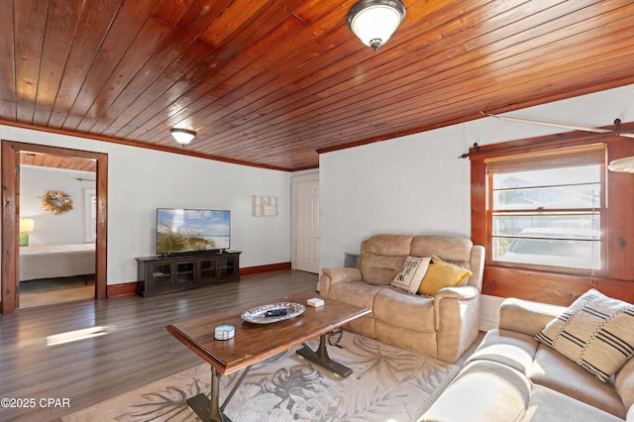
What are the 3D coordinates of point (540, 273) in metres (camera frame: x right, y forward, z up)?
(2.18, 2.93, -0.61)

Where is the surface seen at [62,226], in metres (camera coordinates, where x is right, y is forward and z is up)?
(-6.21, 7.35, -0.38)

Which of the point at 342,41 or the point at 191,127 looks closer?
the point at 342,41

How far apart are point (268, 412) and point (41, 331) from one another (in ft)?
9.49

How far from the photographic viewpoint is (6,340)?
116 inches

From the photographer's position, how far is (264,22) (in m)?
1.72

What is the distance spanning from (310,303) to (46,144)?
4.28 m

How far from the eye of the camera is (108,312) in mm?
3814

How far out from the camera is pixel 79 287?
514 cm

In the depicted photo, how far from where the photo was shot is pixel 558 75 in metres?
2.38

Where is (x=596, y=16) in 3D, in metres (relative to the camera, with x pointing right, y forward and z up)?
(1.53, 1.64, 1.06)

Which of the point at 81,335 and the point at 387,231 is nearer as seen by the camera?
the point at 81,335

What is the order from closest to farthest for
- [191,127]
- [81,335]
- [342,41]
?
[342,41] < [81,335] < [191,127]

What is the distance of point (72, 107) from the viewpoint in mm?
3182

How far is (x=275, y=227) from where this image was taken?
6840mm

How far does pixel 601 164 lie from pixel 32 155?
8146mm

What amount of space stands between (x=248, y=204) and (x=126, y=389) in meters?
4.43

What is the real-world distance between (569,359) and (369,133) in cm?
314

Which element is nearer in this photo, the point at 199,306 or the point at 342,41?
the point at 342,41

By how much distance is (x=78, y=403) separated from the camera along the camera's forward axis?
1.99m

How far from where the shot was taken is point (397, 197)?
13.3ft

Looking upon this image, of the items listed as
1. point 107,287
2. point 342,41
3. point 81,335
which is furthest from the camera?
point 107,287

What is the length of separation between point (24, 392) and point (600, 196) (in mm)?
4807
